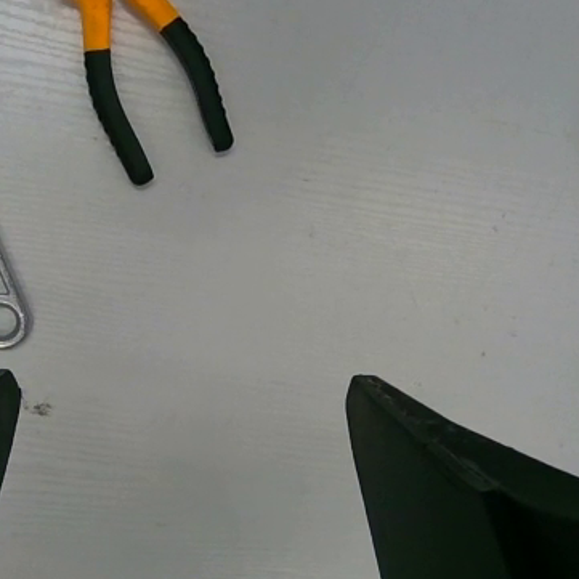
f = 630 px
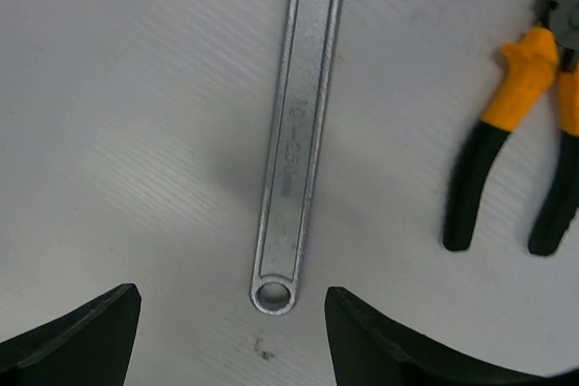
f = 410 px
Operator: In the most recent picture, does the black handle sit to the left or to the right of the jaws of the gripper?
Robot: Right.
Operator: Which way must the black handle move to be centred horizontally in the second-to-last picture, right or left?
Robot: Right.
